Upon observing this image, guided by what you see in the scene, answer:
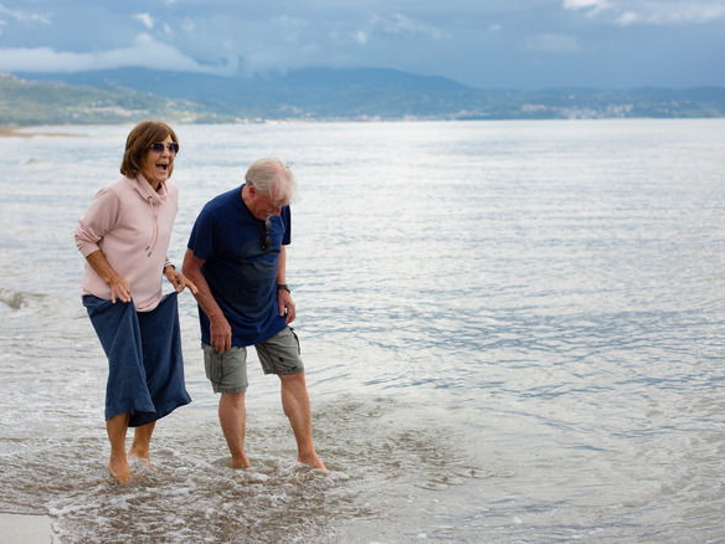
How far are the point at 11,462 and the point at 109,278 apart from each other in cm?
183

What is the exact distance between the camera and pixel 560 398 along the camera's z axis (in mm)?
7026

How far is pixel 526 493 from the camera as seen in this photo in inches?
201

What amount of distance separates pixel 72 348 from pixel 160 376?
4.25 meters

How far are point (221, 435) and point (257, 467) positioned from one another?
0.75 m

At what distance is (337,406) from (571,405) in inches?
78.5

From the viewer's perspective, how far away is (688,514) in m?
4.76

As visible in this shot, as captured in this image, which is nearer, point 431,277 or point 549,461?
point 549,461

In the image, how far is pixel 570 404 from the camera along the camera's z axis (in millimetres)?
6867

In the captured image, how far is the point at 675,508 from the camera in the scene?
4853mm

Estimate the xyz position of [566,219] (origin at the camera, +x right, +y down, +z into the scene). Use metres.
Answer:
(5.15, -1.33, 20.31)

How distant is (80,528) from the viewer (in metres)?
4.36

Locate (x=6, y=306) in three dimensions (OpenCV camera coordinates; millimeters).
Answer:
(-4788, 459, 10649)

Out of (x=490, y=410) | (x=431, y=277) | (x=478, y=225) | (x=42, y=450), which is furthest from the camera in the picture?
(x=478, y=225)

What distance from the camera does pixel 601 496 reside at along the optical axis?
199 inches

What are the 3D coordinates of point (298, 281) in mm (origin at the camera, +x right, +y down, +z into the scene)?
(-1016, 147, 12666)

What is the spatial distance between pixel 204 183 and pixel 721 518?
33.0m

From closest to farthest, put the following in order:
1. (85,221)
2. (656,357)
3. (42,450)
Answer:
1. (85,221)
2. (42,450)
3. (656,357)

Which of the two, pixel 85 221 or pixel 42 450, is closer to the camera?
pixel 85 221

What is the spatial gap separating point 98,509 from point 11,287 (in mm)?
8118

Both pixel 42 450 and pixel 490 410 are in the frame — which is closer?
pixel 42 450

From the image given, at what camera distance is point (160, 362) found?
4.77m

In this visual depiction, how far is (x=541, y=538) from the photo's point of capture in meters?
4.48
